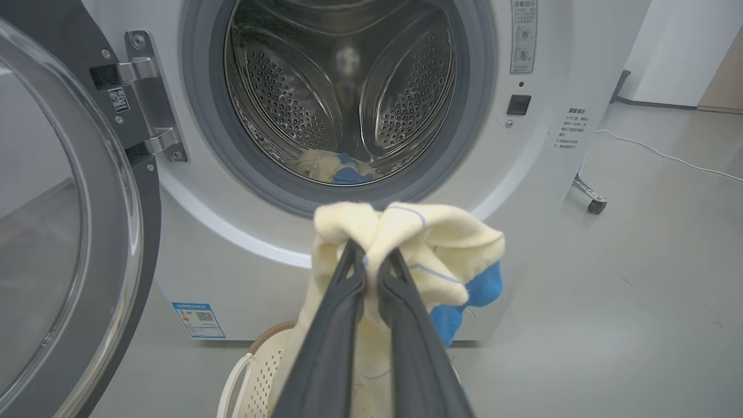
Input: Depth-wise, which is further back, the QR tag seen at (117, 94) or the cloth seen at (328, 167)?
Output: the cloth
